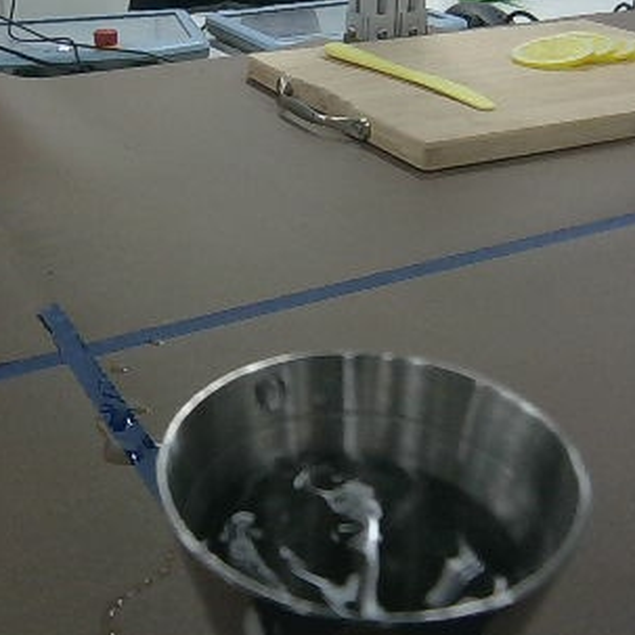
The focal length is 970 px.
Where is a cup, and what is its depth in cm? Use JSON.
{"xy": [376, 512], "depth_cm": 21.6}
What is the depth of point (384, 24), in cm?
81.6
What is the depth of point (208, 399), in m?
0.215
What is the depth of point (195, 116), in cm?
64.3
